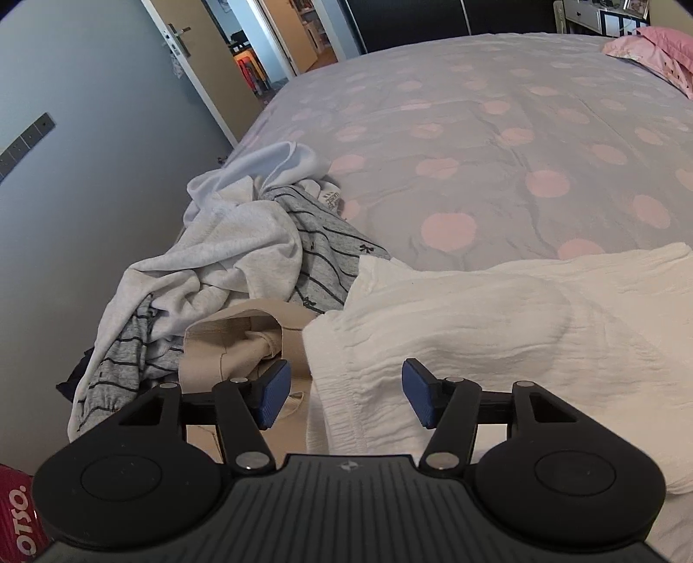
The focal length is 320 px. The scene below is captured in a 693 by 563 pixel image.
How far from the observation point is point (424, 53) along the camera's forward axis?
3.110 feet

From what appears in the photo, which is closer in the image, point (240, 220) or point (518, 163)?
point (240, 220)

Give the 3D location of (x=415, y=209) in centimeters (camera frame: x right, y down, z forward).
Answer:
(9.9, -11.5, 45.6)

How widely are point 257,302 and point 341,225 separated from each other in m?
0.200

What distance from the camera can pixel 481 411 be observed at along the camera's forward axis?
0.088 metres

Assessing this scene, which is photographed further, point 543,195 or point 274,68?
point 274,68

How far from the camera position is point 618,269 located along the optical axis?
0.288 m

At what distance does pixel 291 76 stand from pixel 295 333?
3.710m

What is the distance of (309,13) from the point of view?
9.937 ft

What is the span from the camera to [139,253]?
1304 millimetres

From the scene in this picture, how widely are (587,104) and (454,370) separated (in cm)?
74.3

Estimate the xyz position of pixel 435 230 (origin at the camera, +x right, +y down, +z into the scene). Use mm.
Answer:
(118, -78, 419)

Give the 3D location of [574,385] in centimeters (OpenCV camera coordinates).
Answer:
(19.1, 8.2, 21.5)

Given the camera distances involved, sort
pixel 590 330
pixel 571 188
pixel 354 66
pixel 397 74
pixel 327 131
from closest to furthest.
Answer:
pixel 590 330
pixel 571 188
pixel 327 131
pixel 397 74
pixel 354 66

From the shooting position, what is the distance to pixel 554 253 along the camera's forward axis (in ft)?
1.098

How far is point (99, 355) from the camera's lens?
270 millimetres

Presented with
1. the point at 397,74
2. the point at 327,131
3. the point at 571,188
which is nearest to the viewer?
the point at 571,188

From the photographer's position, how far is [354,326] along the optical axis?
0.700 ft

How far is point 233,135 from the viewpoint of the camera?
176.3 centimetres

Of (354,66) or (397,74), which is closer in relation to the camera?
(397,74)

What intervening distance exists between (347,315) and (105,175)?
4.986 feet

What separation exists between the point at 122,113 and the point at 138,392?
1.583m

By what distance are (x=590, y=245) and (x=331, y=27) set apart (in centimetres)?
228.8
